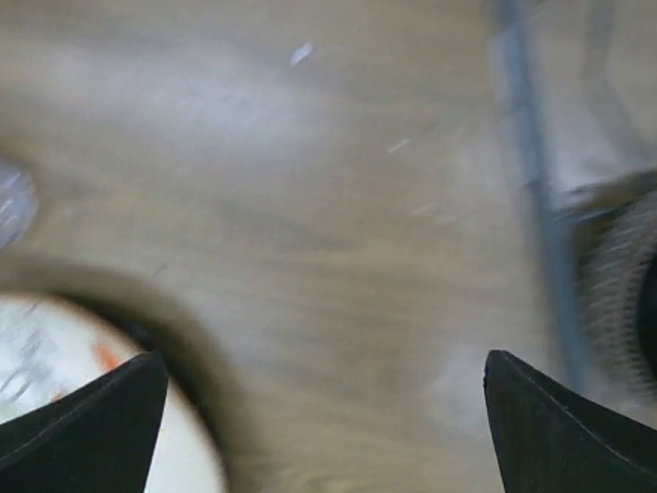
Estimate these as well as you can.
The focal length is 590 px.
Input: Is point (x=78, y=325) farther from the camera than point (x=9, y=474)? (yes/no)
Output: yes
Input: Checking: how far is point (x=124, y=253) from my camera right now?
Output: The depth is 31.6 cm.
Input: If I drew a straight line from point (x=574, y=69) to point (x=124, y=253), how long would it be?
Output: I'd say 24.5 cm.
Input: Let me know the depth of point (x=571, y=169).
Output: Point (x=571, y=169) sits about 28.5 cm away.
